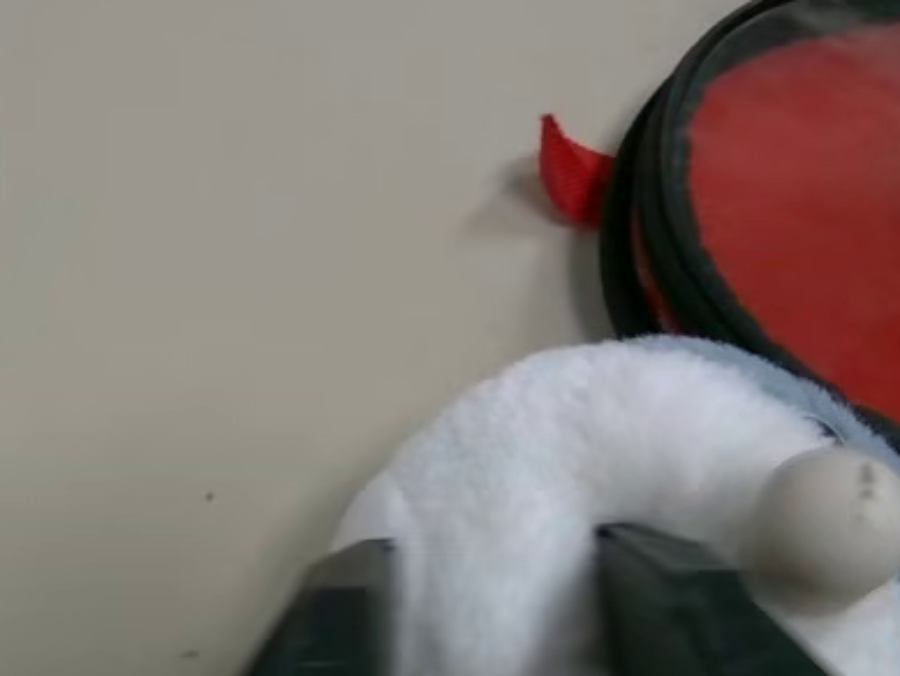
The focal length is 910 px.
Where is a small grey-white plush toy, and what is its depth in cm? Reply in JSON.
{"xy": [683, 436], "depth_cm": 10.1}
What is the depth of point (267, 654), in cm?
7.7
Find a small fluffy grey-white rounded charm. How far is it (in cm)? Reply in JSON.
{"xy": [831, 533], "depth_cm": 7.9}
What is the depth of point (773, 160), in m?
0.180
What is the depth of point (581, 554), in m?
0.097
